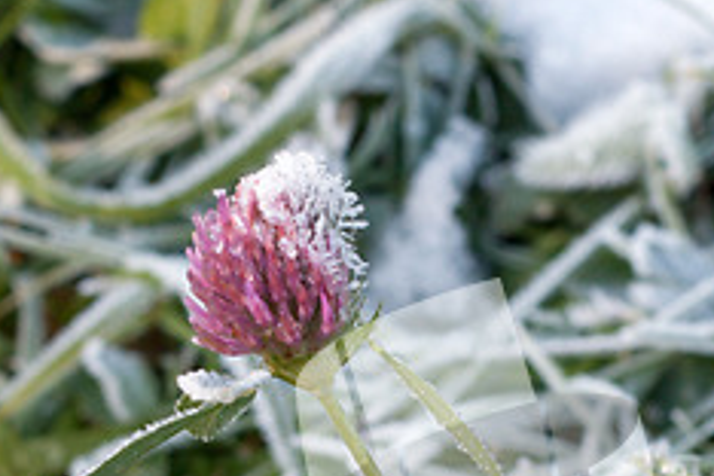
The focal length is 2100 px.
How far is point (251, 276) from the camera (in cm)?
24.2
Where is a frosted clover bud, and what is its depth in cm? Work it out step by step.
Pixel: (276, 263)
Edge pixels: (239, 355), (318, 160)
Size in the image = sqrt((318 - 239)^2 + (355 - 160)^2) = 210 px
Real size ≈ 2.4 cm
Distance = focal length * real size / size in the image = 2100 * 2.4 / 210 = 24.0 cm
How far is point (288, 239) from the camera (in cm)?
24.2
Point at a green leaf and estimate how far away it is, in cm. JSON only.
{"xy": [151, 440], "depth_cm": 24.1}
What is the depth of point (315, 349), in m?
0.245
